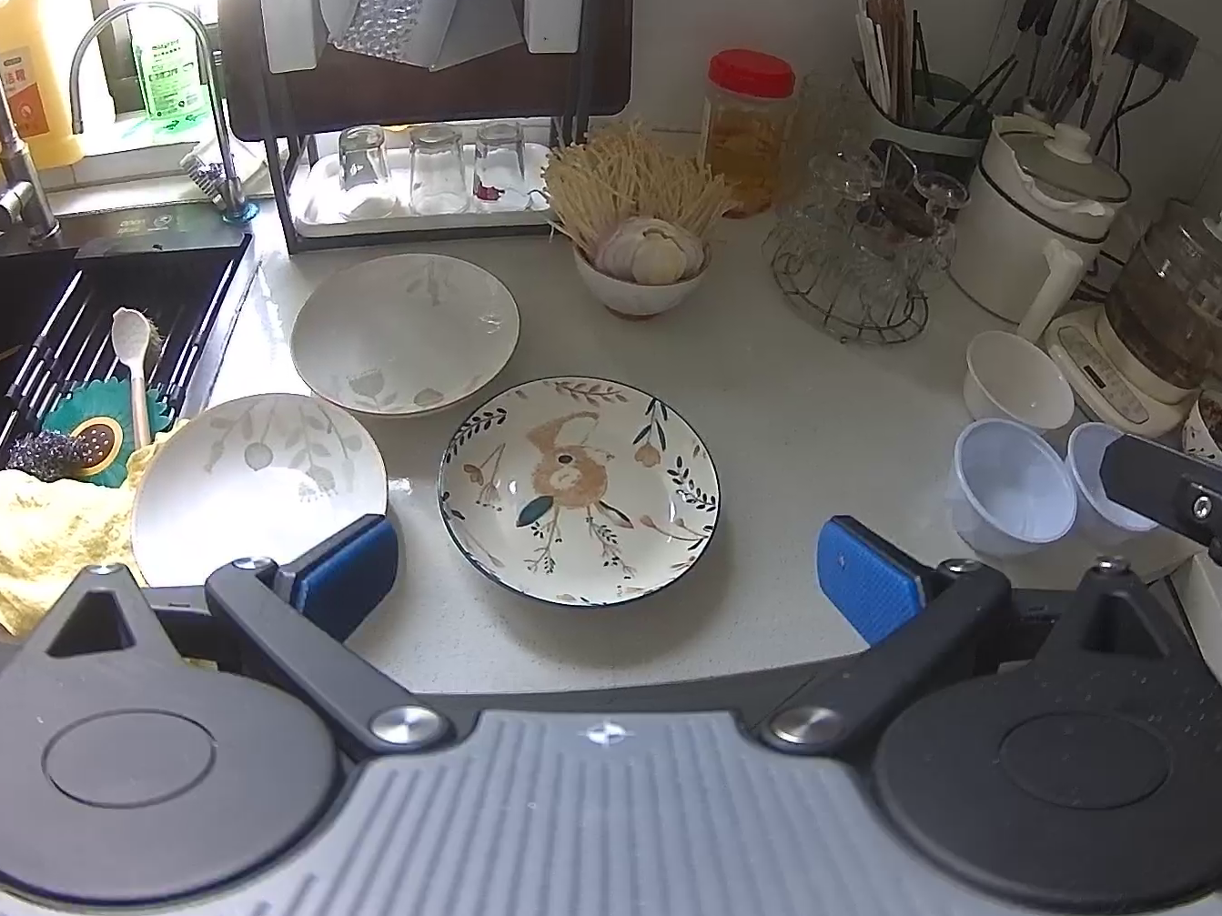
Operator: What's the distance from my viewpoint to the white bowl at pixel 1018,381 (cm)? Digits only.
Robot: 58.3
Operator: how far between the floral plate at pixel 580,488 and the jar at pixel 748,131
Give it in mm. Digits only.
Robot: 436
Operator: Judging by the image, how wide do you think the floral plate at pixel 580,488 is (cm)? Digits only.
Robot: 18.8
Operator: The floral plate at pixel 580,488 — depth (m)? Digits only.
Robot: 0.471
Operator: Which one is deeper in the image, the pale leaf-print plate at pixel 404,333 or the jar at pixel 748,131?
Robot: jar
